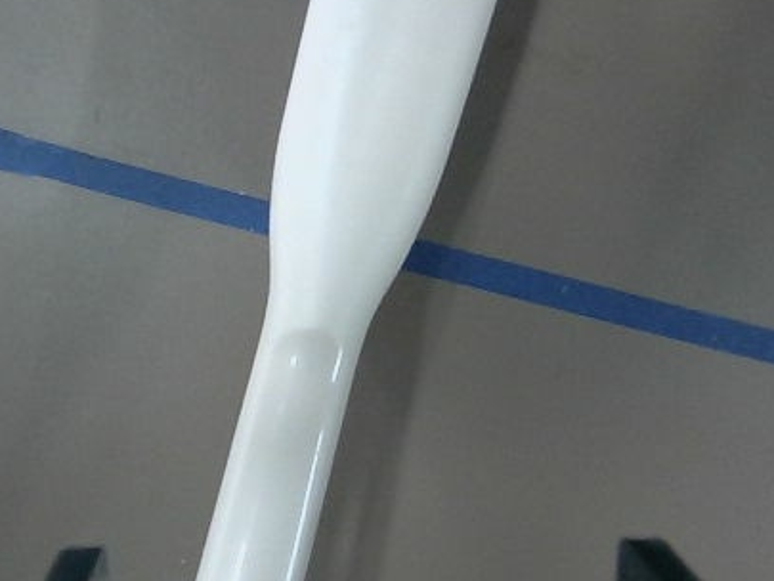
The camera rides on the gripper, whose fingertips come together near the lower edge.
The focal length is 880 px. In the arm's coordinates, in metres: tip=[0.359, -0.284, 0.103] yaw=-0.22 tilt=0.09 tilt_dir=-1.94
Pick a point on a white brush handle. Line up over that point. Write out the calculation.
White brush handle: at (392, 132)
Where the gripper would land: (339, 381)
Gap right in the picture ≈ 0.010 m
Gap up in the picture ≈ 0.076 m
Picture right, in the arm's axes = (cos(yaw), sin(yaw)) = (cos(-0.22), sin(-0.22)) = (0.976, -0.218)
Picture up, in the arm's axes = (-sin(yaw), cos(yaw)) = (0.218, 0.976)
Move = gap right × picture right + gap up × picture up = 0.010 × (0.976, -0.218) + 0.076 × (0.218, 0.976) = (0.026, 0.072) m
New position = tip + move = (0.359, -0.284) + (0.026, 0.072) = (0.385, -0.212) m
Length of the move = √(0.026² + 0.072²) = 0.077 m
Lined up to begin with (within 0.02 m)? 0.077 ≥ 0.02, so no
